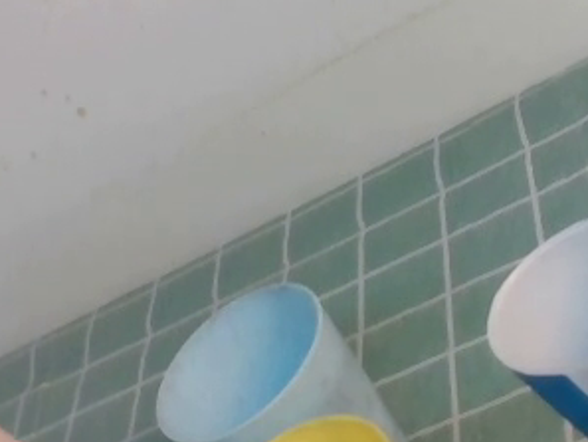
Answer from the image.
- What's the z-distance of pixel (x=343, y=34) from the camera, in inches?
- It's about 22.9 in away.
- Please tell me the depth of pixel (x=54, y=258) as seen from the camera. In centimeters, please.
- Around 68.3 cm.
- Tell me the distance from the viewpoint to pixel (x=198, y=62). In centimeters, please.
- I'd say 59.6 cm.
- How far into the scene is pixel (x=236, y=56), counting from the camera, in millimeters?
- Maybe 592 mm.
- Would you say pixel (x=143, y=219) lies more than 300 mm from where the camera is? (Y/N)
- Y
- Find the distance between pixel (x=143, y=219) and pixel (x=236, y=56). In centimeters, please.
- Looks like 11.8 cm.
